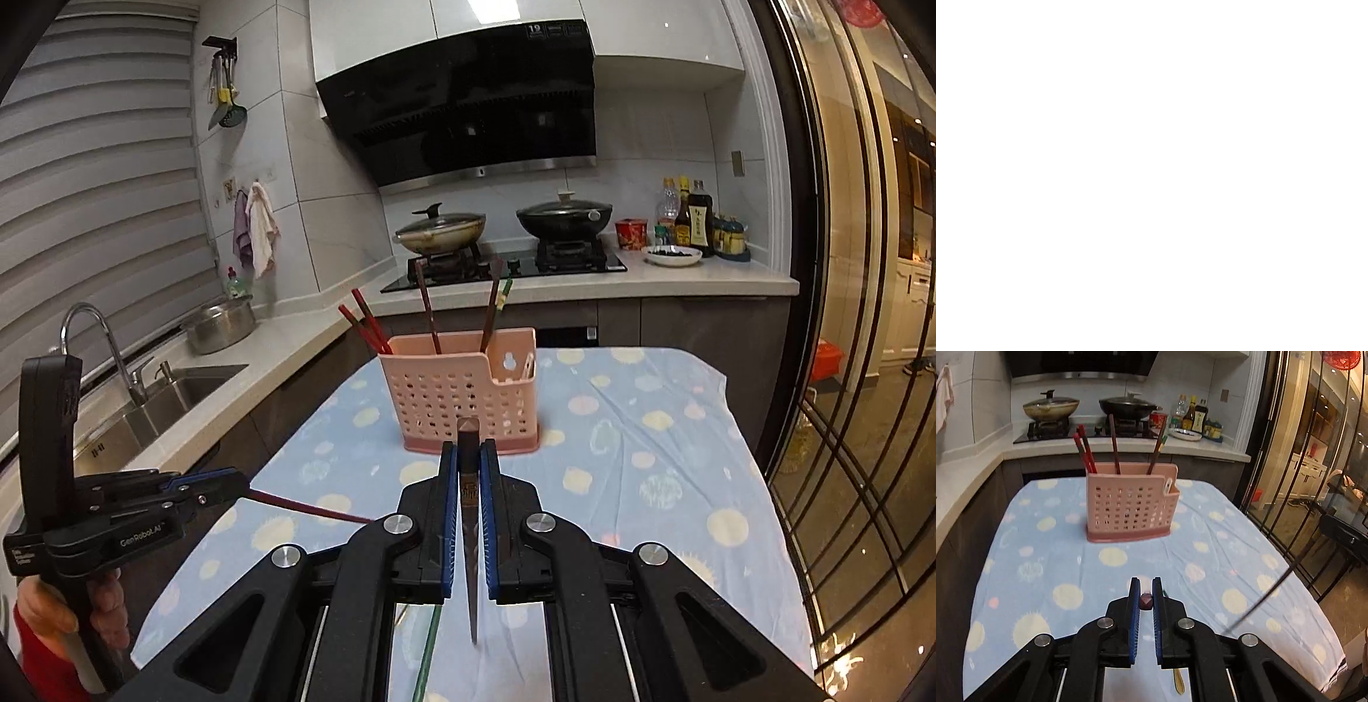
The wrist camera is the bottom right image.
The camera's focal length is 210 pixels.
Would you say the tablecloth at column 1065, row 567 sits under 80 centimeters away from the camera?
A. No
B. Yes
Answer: B
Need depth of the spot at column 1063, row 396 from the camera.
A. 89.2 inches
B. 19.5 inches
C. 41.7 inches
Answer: C
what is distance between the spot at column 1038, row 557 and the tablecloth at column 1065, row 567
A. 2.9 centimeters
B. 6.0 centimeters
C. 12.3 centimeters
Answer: B
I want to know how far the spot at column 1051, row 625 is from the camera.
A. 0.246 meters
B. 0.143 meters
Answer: A
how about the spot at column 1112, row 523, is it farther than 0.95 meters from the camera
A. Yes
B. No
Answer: B
